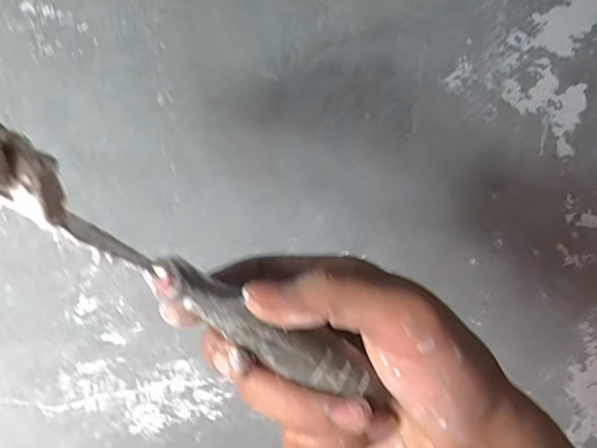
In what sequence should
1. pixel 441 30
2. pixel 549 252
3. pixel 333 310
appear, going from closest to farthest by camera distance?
pixel 333 310
pixel 441 30
pixel 549 252

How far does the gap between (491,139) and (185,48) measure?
0.724 ft

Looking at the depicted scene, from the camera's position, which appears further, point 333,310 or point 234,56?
point 234,56

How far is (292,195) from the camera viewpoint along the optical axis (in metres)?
0.36

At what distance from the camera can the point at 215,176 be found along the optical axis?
0.35 metres

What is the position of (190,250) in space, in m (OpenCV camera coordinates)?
(-0.074, 0.018, 0.360)

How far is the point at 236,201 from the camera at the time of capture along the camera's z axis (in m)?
0.35

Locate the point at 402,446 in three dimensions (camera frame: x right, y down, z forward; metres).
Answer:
(0.044, 0.094, 0.216)

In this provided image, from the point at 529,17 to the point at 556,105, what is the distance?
67 mm

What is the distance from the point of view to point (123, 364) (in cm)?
38.2

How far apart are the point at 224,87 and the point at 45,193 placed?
0.17m

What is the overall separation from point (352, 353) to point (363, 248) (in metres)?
0.18

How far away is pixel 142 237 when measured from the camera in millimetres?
352

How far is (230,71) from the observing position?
12.64 inches

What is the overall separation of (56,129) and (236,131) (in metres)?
0.11

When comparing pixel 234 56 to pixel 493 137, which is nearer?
pixel 234 56

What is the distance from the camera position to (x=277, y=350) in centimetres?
20.0

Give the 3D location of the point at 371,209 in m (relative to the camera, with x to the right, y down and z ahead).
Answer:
(0.053, -0.011, 0.374)

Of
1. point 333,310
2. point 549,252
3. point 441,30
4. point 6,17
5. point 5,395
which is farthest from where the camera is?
point 549,252

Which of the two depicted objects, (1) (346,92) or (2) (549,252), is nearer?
(1) (346,92)

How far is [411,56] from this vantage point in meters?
0.34

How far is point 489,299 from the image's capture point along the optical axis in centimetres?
42.0

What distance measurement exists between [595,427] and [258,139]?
0.44 m
